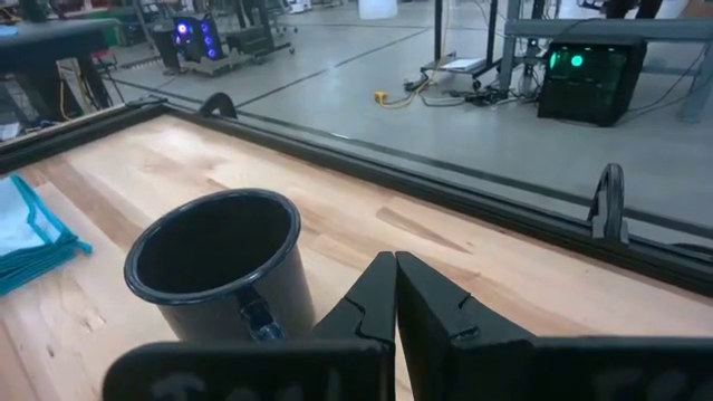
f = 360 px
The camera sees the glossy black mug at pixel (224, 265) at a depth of 27.1 cm.
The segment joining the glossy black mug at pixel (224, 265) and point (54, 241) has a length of 21.5 cm.
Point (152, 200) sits 43.6 cm from the camera.
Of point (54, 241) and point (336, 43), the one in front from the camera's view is point (54, 241).
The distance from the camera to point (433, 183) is 37.7 cm.
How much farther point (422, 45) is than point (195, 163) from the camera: 385.4 cm.
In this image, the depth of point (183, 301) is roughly 17.7 cm.
